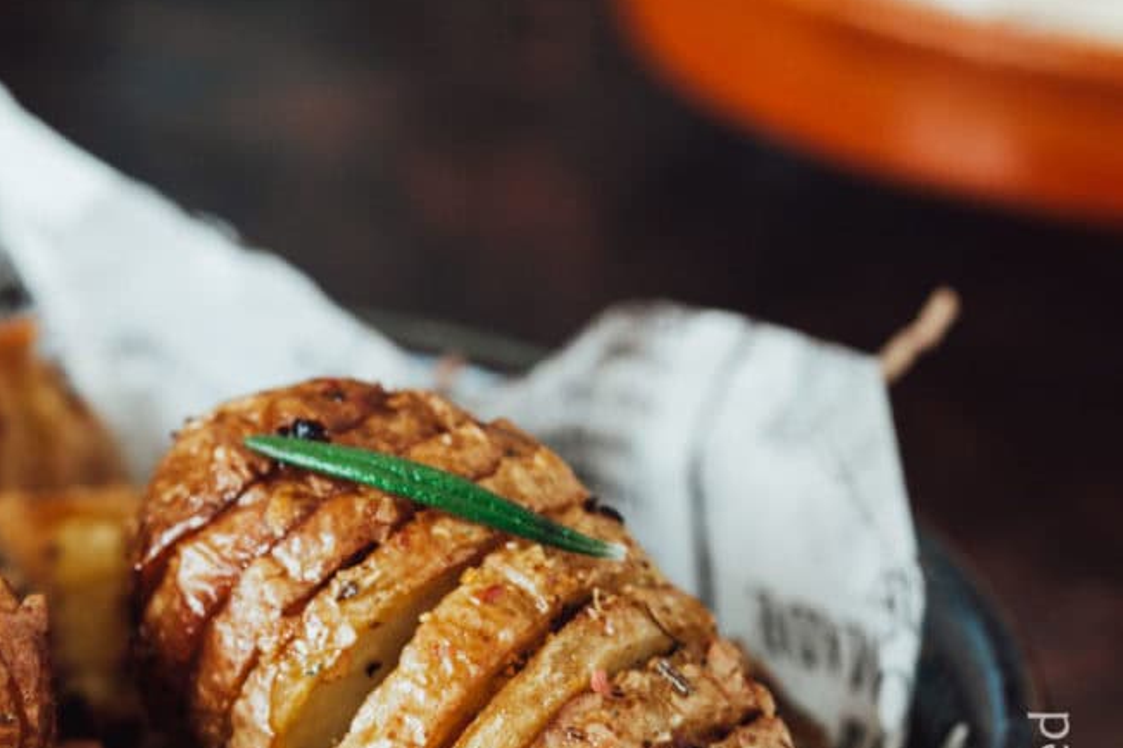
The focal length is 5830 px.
Operator: The rosemary sprig at x=428, y=488 — depth (meters)?
Robot: Roughly 0.477 m
Operator: Say how far the rosemary sprig at x=428, y=488 is from the point at x=85, y=271. [meters]
Robot: Roughly 0.112 m
Operator: Which is the more distant of the point at x=1111, y=119 and the point at x=747, y=367?
Robot: The point at x=1111, y=119
Operator: Depth of the point at x=85, y=271 from the viewer (meters)?
Robot: Roughly 0.585 m
Operator: What depth does the camera see the point at x=825, y=664 at (meters)?
Robot: Roughly 0.527 m
